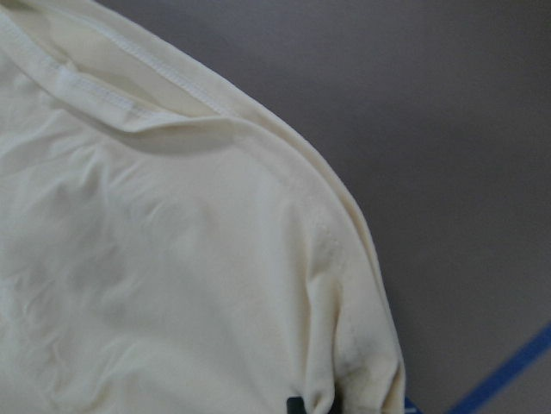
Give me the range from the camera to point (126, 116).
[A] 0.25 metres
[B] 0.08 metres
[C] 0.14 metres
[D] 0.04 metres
[A]
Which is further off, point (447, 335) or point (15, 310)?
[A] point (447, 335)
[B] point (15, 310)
[B]
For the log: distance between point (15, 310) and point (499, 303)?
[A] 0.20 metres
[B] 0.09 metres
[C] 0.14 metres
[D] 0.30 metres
[D]
